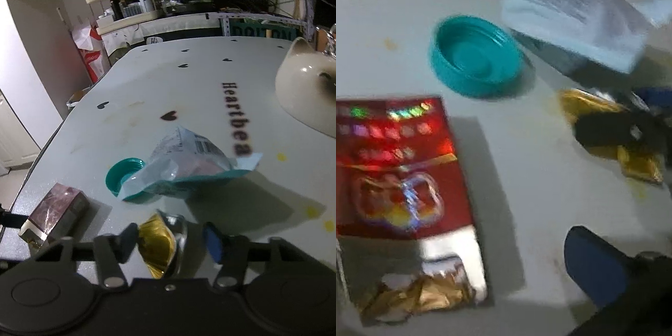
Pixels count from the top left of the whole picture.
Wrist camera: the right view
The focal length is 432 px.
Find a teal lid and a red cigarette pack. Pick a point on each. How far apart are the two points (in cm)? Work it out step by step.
Teal lid: pixel (476, 57), depth ~ 23.2 cm
Red cigarette pack: pixel (396, 172), depth ~ 15.4 cm
Difference across the image ~ 6.5 cm
Depth difference = 23.2 - 15.4 = 7.8 cm
Distance = sqrt(difference across the image**2 + depth difference**2) = sqrt(6.5**2 + 7.8**2) = 10.2 cm
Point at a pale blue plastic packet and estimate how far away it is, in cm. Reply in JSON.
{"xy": [579, 11], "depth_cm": 20.9}
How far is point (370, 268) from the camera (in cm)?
13.6
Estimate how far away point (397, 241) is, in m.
0.14
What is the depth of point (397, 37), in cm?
23.4
